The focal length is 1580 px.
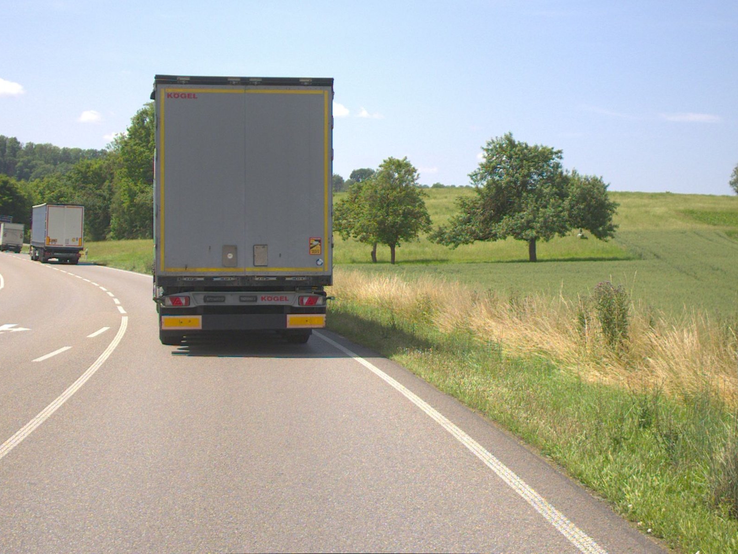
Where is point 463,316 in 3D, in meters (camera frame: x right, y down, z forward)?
(1.57, 0.65, 26.46)

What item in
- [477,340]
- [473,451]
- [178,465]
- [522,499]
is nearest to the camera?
[522,499]

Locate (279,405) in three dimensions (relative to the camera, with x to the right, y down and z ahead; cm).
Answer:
(-88, 125, 1550)

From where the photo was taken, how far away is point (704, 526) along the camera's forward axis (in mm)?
8300

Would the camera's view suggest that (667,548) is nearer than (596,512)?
Yes

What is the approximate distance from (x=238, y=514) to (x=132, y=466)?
86.2 inches

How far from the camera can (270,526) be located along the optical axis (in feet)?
28.6

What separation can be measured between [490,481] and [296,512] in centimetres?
178

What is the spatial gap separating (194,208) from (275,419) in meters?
8.04

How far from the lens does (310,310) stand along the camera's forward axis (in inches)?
884

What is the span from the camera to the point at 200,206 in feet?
71.5

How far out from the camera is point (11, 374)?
62.1 feet

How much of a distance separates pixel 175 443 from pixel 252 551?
14.5ft

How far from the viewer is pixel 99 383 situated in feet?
58.2

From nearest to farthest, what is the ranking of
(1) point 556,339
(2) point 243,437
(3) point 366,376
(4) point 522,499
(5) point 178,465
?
1. (4) point 522,499
2. (5) point 178,465
3. (2) point 243,437
4. (3) point 366,376
5. (1) point 556,339

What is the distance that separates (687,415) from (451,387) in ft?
17.3

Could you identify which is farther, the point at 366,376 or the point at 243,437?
the point at 366,376

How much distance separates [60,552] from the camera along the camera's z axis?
8.00m

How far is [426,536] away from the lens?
8545 mm

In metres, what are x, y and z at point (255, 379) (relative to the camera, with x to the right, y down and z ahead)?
(-1.33, 1.19, 18.53)

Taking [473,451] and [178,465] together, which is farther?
[473,451]

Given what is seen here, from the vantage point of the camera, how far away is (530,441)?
12814mm

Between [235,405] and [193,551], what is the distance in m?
7.45
